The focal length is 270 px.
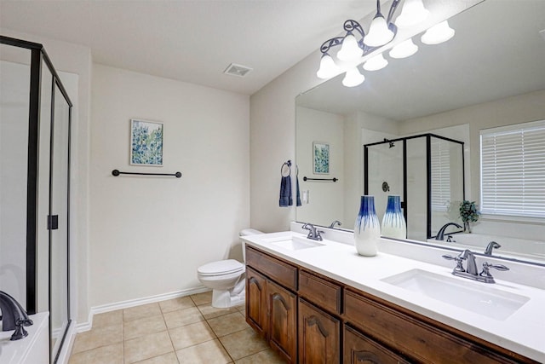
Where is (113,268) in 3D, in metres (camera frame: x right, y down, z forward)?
(-1.54, 0.83, 2.59)

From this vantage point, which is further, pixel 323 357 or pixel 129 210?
pixel 129 210

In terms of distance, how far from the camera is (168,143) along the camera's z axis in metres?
2.85

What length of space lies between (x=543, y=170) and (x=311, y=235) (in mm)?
1380

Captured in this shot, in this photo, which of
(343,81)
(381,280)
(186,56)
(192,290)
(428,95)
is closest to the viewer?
(381,280)

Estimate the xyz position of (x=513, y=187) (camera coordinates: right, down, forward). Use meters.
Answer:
(1.08, 0.03, 1.20)

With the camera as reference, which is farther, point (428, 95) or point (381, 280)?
point (428, 95)

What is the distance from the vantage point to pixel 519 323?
0.79m

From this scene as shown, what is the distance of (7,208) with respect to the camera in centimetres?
173

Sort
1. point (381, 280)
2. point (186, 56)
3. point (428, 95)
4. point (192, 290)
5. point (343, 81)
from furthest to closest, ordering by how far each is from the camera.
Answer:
point (192, 290), point (186, 56), point (343, 81), point (428, 95), point (381, 280)

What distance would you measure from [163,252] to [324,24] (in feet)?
8.47

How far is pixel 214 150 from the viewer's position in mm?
3123

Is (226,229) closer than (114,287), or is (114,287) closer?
(114,287)

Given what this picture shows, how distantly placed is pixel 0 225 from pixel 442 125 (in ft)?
9.12

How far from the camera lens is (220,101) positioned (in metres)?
3.17

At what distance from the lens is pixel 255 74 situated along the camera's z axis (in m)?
2.75

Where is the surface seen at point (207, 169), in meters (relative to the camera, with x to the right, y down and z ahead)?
(-0.75, -0.15, 3.07)

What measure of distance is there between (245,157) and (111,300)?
204 cm

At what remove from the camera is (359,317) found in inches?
44.8

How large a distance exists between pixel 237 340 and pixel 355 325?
1.26m

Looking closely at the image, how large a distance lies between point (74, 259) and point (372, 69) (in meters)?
2.72

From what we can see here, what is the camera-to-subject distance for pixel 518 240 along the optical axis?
1176 millimetres

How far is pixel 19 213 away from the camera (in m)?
1.68
